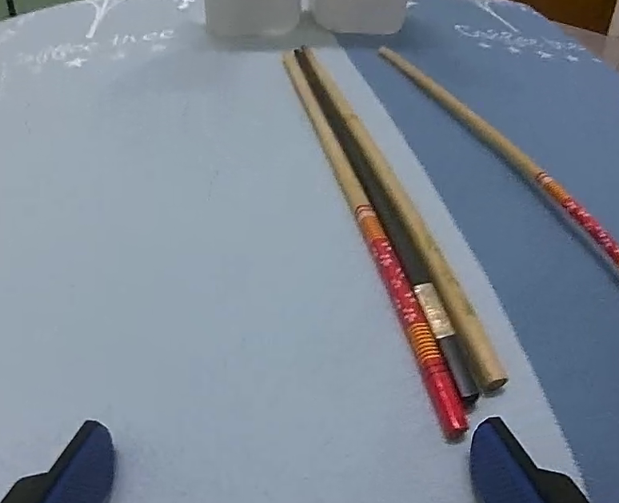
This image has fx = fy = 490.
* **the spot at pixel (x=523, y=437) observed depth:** 118 millimeters.
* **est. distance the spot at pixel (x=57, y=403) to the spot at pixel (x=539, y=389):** 139 millimeters.
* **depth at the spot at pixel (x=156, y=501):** 103 millimeters.
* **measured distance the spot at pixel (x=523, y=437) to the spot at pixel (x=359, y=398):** 47 millimeters.
